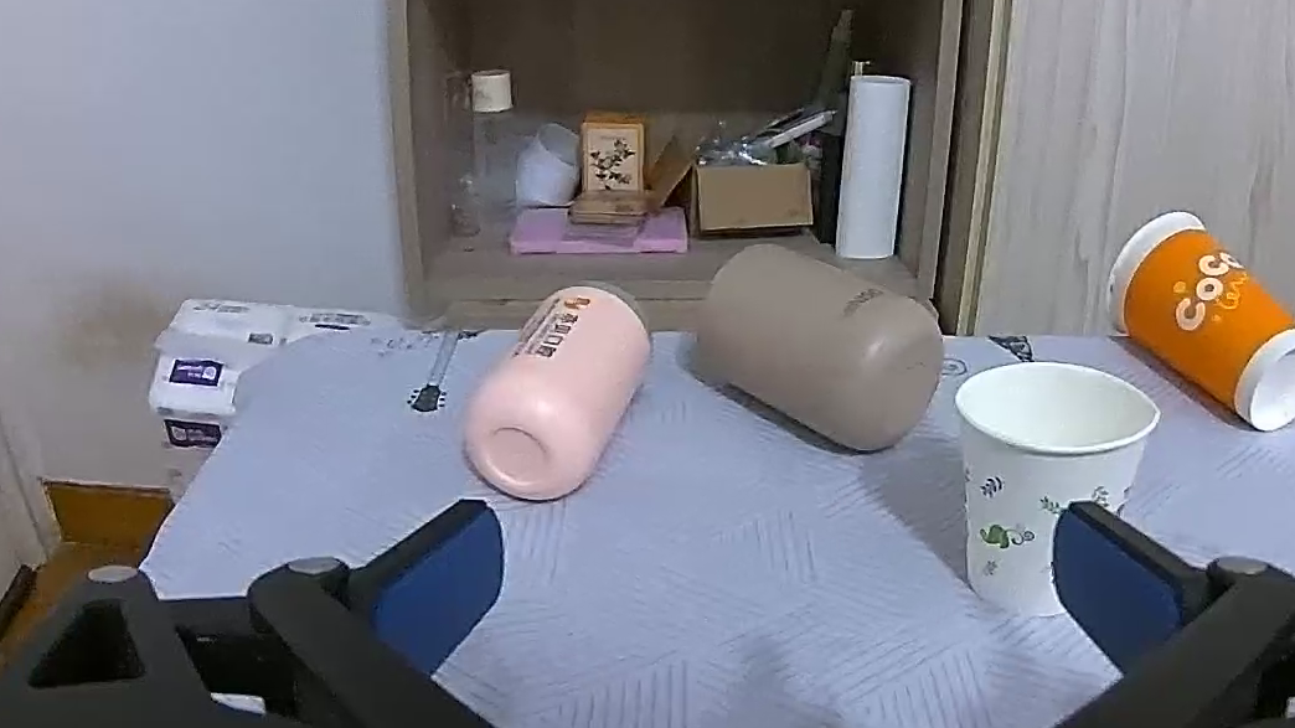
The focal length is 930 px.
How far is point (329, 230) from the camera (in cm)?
111.2
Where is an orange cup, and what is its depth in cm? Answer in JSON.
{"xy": [1187, 299], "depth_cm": 49.5}
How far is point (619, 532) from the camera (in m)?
0.364
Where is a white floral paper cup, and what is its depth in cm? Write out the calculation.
Pixel: (1069, 411)
Endpoints: (979, 596), (1075, 365)
Apparent size = √((1075 - 979)² + (596 - 365)²) = 250 px
Real size ≈ 9.6 cm
Distance = focal length · real size / apparent size = 930 · 9.6 / 250 = 35.7 cm
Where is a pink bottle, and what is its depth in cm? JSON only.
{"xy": [546, 411], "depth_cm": 35.8}
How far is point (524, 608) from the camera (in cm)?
31.6
